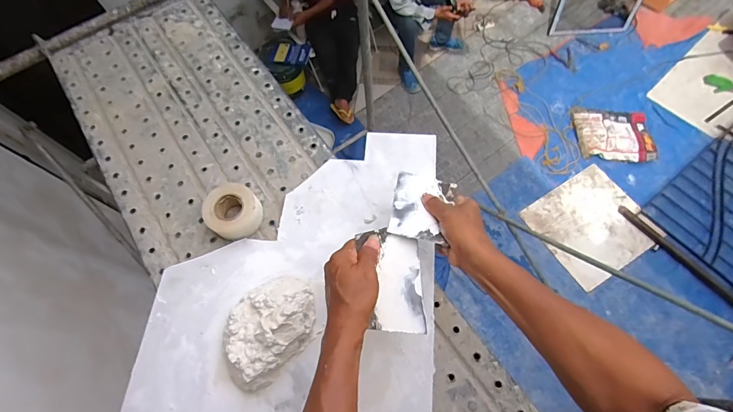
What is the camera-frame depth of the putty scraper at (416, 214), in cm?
58.3
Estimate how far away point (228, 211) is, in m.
0.701
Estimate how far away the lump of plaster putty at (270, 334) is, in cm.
62.0
